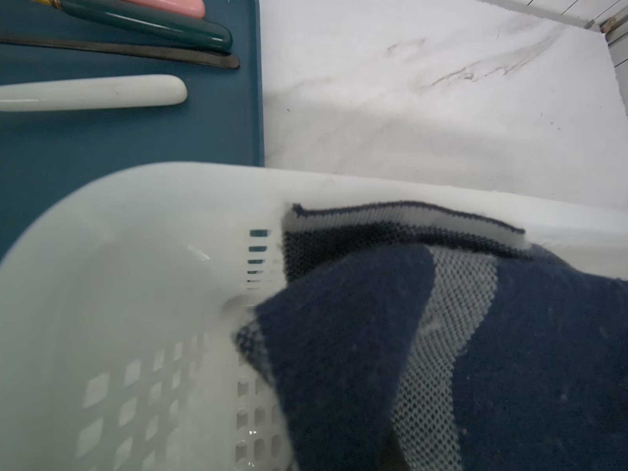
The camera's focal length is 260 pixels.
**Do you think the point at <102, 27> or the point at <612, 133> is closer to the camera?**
The point at <102, 27>

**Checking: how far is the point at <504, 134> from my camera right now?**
~25.7 cm

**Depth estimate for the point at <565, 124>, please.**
~29.2 cm

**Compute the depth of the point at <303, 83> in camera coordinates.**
~20.0 cm

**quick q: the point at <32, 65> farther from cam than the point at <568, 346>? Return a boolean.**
True

